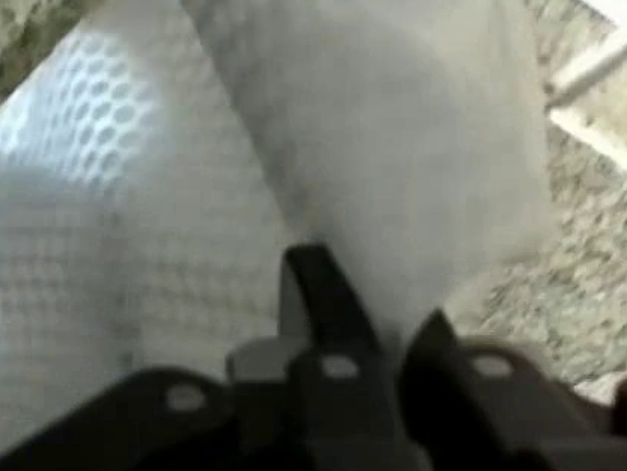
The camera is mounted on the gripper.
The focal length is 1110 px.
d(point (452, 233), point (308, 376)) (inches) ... 1.5
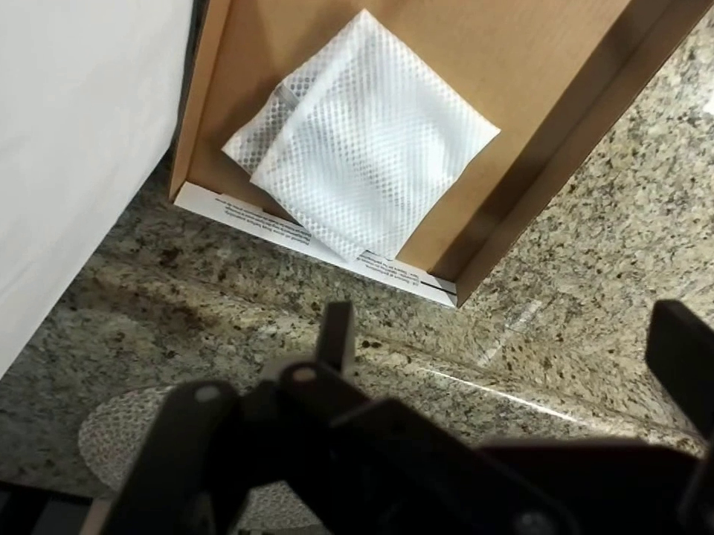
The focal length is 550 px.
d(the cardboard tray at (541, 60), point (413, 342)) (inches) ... 12.3
